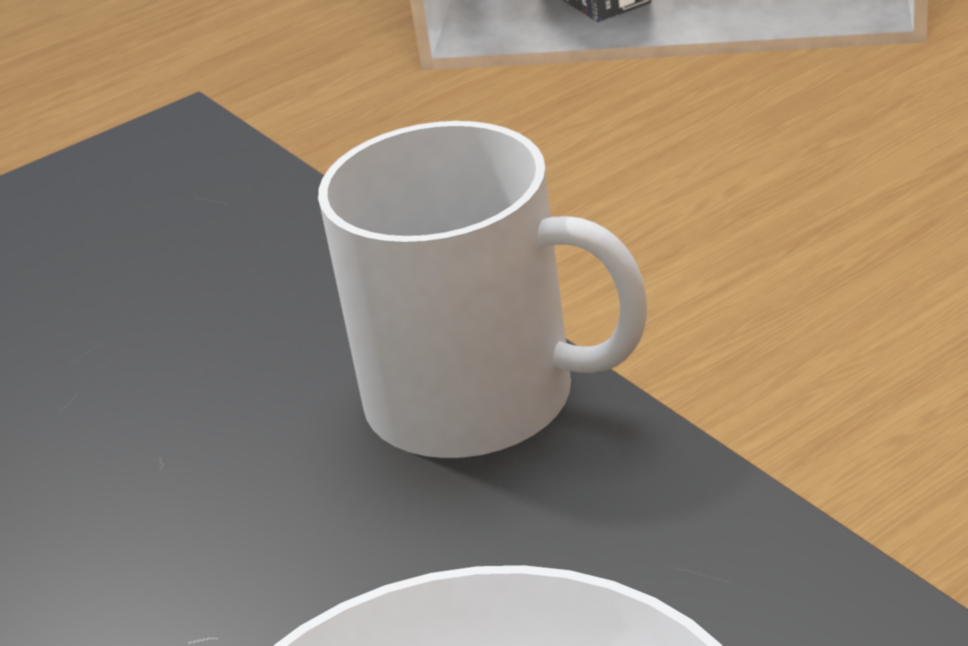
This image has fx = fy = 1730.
The straight-line distance between pixel (114, 212) and the mug near (463, 293) is 28.5 centimetres.
The photo places pixel (114, 212) at a depth of 83.0 centimetres.
The segment joining pixel (524, 432) and pixel (409, 149) has a length of 11.6 centimetres.
Measured from the camera, the mug near (463, 293) is 60.6 centimetres away.
When pixel (524, 432) and pixel (347, 66) are compared by camera distance, the farther is pixel (347, 66).
